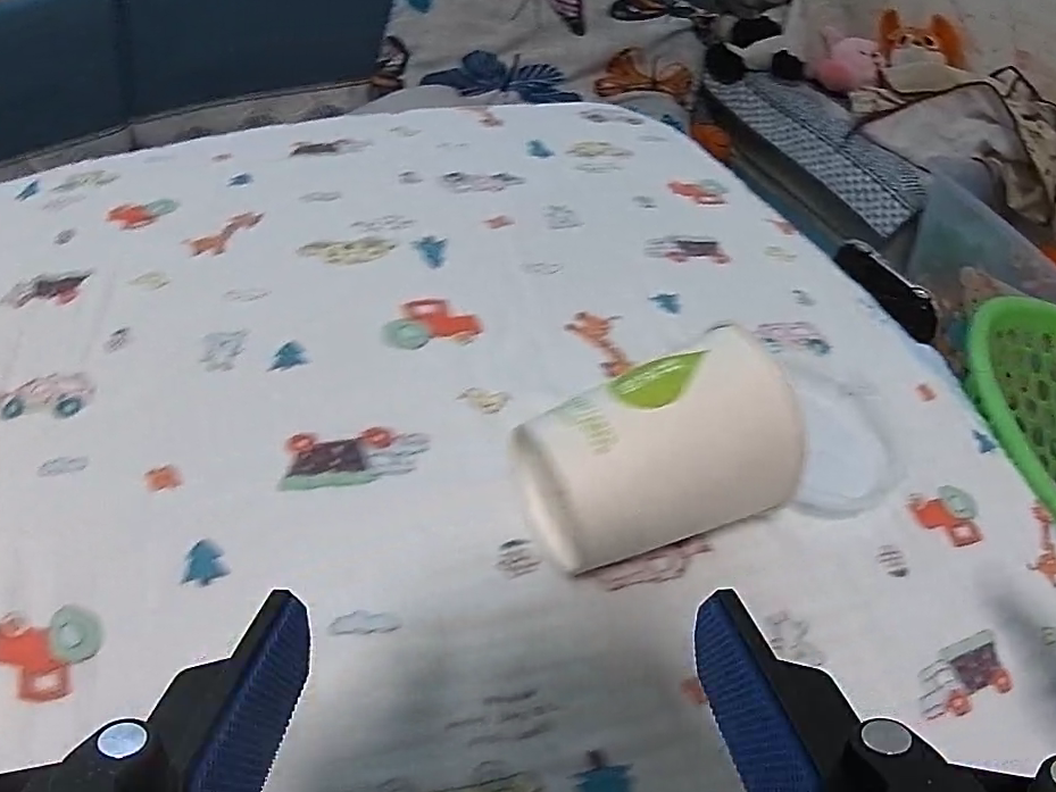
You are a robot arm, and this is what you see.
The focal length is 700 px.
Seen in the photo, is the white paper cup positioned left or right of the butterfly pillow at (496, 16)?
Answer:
Right.
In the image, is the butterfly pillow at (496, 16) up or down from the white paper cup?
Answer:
Up.
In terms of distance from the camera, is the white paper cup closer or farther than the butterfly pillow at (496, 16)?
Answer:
Closer.
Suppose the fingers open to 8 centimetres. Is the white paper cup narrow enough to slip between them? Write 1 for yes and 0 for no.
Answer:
1
